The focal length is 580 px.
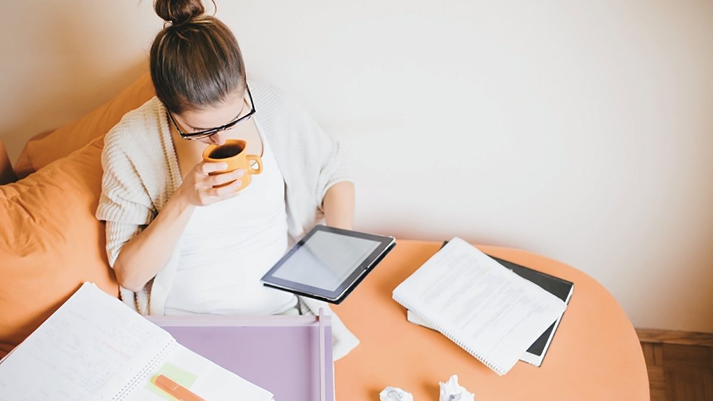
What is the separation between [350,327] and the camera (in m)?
1.29

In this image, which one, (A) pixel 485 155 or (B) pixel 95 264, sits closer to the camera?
(B) pixel 95 264

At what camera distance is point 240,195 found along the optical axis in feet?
3.95

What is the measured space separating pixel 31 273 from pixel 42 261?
3 cm

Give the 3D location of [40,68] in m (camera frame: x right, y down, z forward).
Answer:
(-0.82, -0.34, 1.51)

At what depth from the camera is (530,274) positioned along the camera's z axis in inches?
53.1

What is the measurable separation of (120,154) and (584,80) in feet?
3.33

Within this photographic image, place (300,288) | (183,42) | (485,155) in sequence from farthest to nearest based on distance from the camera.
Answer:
(485,155), (300,288), (183,42)

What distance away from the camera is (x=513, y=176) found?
4.88ft

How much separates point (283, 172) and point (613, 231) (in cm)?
90

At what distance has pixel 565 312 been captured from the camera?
4.24 feet

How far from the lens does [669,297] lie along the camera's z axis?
64.9 inches

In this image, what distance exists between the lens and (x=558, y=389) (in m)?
1.13

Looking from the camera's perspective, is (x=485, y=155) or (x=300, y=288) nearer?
(x=300, y=288)

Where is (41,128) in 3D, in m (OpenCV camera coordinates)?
(-0.88, -0.20, 1.62)

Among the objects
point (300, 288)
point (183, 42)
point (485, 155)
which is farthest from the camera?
point (485, 155)

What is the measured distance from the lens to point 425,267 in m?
1.35

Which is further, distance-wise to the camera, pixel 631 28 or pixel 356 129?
pixel 356 129

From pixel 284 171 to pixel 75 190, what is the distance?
1.43 feet

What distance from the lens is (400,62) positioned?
4.45 ft

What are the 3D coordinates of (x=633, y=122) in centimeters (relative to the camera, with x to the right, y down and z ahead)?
(65, -18, 135)

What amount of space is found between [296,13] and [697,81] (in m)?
0.90

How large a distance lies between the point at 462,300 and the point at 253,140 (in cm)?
57
